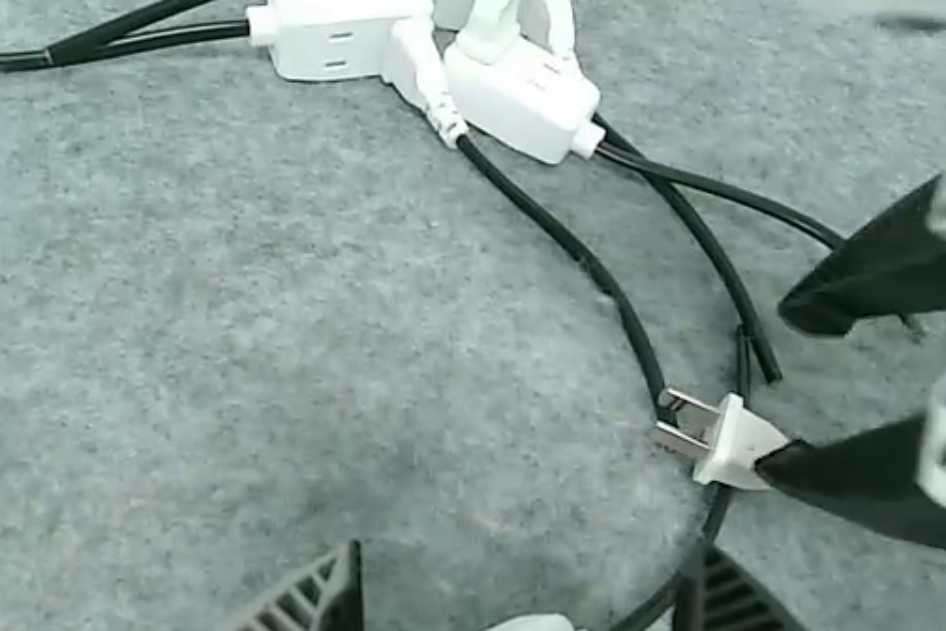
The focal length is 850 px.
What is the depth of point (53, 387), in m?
0.16
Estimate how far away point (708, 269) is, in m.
0.20
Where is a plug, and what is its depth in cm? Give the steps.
Position in the image: (723, 438)
Edge pixels: (714, 481), (727, 394)
Span in the image = sqrt((727 - 714)^2 + (481 - 394)^2) = 88 px
True span ≈ 2.0 cm
Distance = focal length * true span / span in the image = 850 * 2.0 / 88 = 19.3 cm
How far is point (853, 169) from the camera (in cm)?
22.6
